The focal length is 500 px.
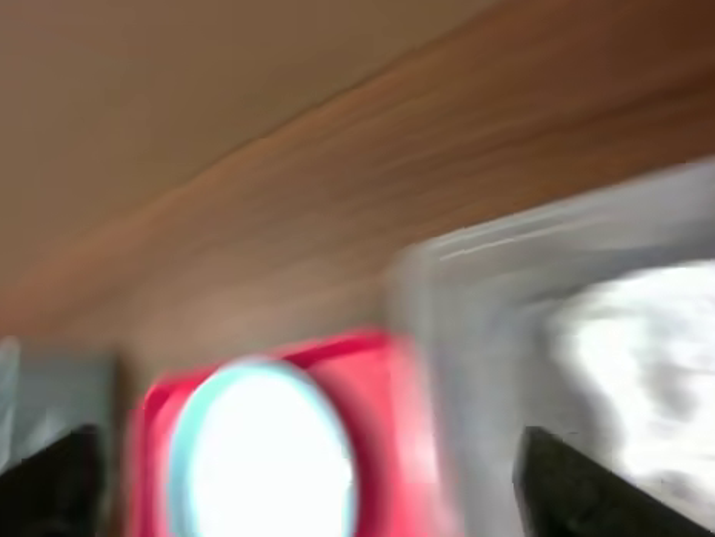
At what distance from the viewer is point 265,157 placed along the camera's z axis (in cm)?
46.4

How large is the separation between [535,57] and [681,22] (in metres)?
0.080

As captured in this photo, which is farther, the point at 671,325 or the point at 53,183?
the point at 53,183

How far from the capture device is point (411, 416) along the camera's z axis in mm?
333

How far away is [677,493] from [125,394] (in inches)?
18.20

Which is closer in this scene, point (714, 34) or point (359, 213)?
point (714, 34)

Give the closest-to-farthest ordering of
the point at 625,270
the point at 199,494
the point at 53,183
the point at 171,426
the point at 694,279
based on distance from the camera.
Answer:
the point at 694,279 → the point at 625,270 → the point at 199,494 → the point at 171,426 → the point at 53,183

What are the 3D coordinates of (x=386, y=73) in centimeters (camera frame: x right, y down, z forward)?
(2.3, -16.0, 41.1)

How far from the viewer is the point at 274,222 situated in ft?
1.440

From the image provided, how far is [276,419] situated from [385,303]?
0.402ft

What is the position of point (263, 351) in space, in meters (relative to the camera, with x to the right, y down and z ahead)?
(-0.079, 0.069, 0.413)

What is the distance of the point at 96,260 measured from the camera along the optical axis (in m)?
0.579

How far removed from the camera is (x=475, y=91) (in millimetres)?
365

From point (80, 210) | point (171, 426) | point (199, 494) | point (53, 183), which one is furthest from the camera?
point (80, 210)

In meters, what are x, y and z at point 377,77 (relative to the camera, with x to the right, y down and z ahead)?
(0.015, -0.158, 0.415)

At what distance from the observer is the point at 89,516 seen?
0.274ft

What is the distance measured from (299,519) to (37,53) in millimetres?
385

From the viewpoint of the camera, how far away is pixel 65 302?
595 mm

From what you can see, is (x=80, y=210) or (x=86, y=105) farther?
(x=80, y=210)

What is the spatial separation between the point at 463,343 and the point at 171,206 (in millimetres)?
354

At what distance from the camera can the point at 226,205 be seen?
477mm

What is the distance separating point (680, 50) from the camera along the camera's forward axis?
304 millimetres

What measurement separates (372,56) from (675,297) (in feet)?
0.892
